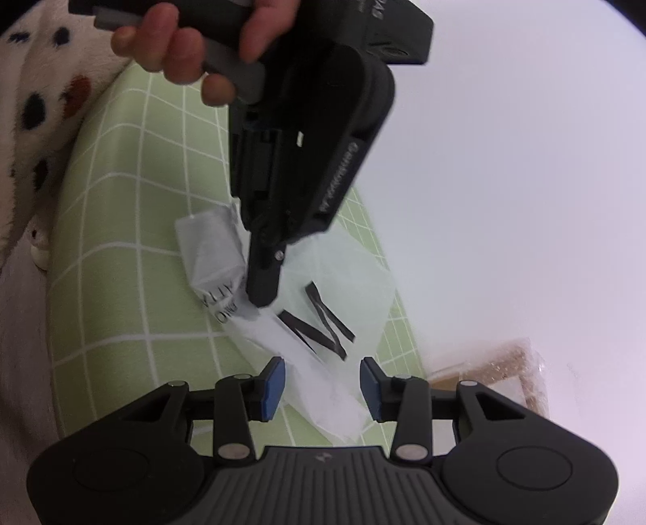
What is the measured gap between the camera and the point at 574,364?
280 mm

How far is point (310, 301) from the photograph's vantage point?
0.872 ft

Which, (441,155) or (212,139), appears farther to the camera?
(441,155)

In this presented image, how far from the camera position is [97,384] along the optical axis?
10.7 cm

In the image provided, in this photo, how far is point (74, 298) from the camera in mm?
112

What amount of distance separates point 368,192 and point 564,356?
39.2cm

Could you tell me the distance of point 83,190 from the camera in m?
0.128

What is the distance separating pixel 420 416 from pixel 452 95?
0.523 metres

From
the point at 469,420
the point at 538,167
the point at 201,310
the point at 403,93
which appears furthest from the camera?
the point at 403,93

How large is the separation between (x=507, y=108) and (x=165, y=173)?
19.20 inches

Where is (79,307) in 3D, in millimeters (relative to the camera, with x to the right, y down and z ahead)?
(-126, 13, 113)

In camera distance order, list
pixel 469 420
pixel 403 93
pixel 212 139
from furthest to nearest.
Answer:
pixel 403 93 > pixel 212 139 > pixel 469 420

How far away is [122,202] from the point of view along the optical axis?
0.493ft

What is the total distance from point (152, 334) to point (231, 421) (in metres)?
0.106

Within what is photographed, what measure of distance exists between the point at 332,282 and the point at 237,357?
0.145m

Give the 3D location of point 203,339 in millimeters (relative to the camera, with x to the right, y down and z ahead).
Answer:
(-76, 34, 169)

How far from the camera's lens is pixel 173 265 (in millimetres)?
170

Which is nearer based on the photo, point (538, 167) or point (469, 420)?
point (469, 420)

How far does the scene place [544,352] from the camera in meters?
0.305

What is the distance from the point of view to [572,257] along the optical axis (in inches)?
11.64

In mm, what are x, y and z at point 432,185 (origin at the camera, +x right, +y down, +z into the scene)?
(159, -148, 417)

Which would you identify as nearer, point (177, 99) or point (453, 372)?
point (177, 99)

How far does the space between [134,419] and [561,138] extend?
54.4 centimetres
